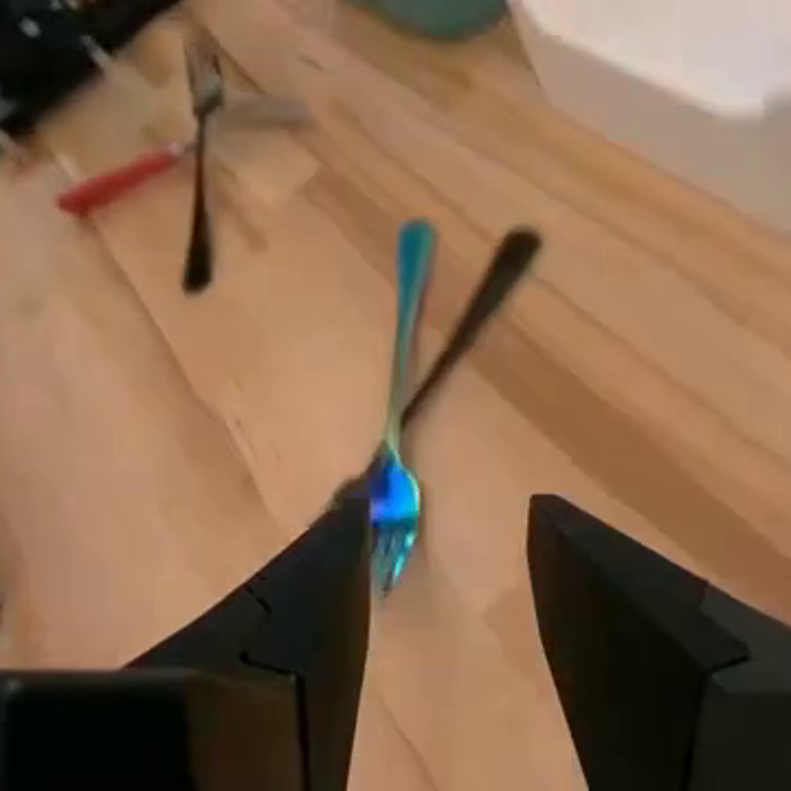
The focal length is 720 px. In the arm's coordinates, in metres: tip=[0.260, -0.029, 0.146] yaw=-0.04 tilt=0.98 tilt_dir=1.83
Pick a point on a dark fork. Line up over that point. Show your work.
Dark fork: at (460, 341)
Where the gripper would land: (611, 692)
Gap right in the image ≈ -0.044 m
Gap up in the image ≈ 0.150 m
Image right, in the arm's axes = (cos(yaw), sin(yaw)) = (cos(-0.04), sin(-0.04)) = (0.999, -0.040)
Image up, in the arm's axes = (-sin(yaw), cos(yaw)) = (0.040, 0.999)
Move = gap right × image right + gap up × image up = -0.044 × (0.999, -0.040) + 0.150 × (0.040, 0.999) = (-0.038, 0.152) m
Target = tip + move = (0.260, -0.029) + (-0.038, 0.152) = (0.222, 0.123) m
Distance to move = √((-0.038)² + 0.152²) = 0.157 m
Already lined up (within 0.02 m)? 0.157 ≥ 0.02, so no
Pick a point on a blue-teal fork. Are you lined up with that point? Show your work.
Blue-teal fork: at (400, 376)
Where the gripper would land: (611, 692)
Gap right in the image ≈ -0.073 m
Gap up in the image ≈ 0.138 m
Image right, in the arm's axes = (cos(yaw), sin(yaw)) = (cos(-0.04), sin(-0.04)) = (0.999, -0.040)
Image up, in the arm's axes = (-sin(yaw), cos(yaw)) = (0.040, 0.999)
Move = gap right × image right + gap up × image up = -0.073 × (0.999, -0.040) + 0.138 × (0.040, 0.999) = (-0.067, 0.141) m
Target = tip + move = (0.260, -0.029) + (-0.067, 0.141) = (0.193, 0.112) m
Distance to move = √((-0.067)² + 0.141²) = 0.156 m
Lined up (within 0.02 m)? 0.156 ≥ 0.02, so no
